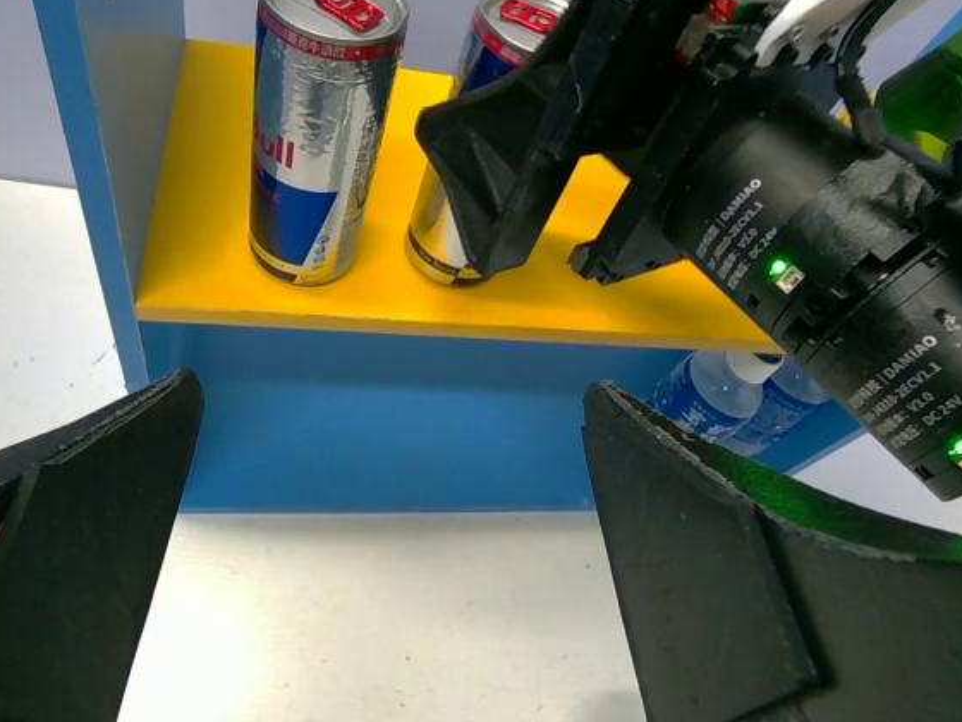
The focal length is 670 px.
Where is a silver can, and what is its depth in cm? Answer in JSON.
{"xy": [334, 16], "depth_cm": 22.5}
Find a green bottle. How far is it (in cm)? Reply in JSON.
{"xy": [925, 98], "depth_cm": 29.4}
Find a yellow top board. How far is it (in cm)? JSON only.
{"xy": [203, 275], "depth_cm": 31.2}
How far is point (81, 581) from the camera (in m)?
0.099
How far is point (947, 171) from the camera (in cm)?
16.9
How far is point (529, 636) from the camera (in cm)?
51.8
